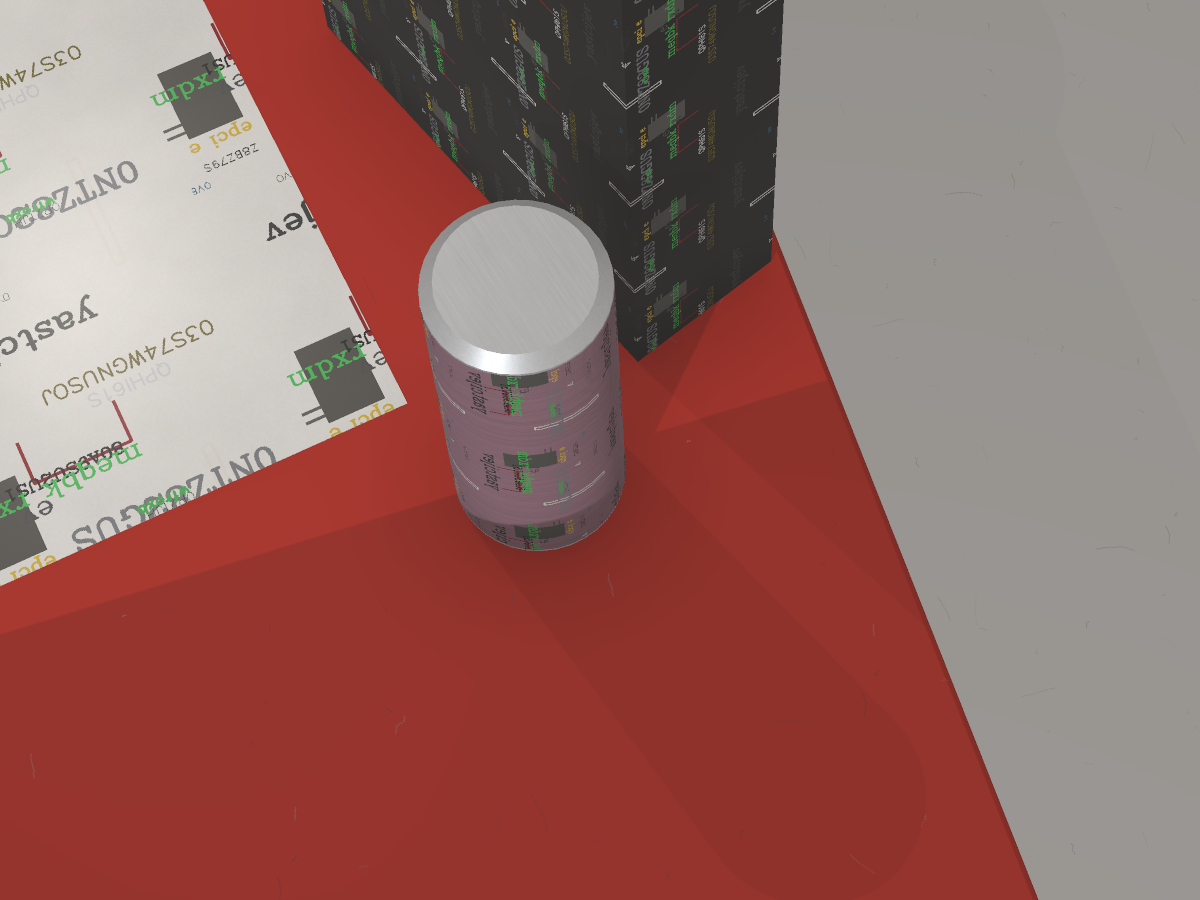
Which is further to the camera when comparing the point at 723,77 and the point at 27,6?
the point at 27,6

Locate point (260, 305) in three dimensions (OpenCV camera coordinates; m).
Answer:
(-0.109, -0.046, 0.925)

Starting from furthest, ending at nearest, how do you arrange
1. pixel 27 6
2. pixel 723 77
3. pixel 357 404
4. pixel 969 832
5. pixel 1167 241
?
pixel 1167 241 > pixel 27 6 > pixel 357 404 > pixel 969 832 > pixel 723 77

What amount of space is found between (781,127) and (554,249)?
3.859 ft

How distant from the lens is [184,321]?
923 mm

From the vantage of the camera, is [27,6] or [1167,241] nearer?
[27,6]

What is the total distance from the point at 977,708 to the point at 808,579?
909 mm

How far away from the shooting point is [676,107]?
2.591 feet

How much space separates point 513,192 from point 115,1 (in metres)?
0.167

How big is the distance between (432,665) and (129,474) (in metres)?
0.116

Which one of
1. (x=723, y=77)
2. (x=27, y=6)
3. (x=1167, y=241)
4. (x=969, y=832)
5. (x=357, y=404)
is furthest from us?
(x=1167, y=241)

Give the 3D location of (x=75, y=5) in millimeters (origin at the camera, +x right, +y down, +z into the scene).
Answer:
(-177, -150, 973)

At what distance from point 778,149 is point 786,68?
6.3cm

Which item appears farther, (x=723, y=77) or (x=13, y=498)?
(x=13, y=498)

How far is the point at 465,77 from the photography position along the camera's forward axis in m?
0.872

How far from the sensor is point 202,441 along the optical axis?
2.972 ft

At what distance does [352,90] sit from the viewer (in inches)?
37.64

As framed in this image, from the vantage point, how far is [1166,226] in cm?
189.6

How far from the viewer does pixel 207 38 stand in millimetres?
966

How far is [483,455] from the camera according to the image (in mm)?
824

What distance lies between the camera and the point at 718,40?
77.6 cm

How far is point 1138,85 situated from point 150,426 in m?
1.172

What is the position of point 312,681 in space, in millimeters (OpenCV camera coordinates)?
(-87, 70, 873)
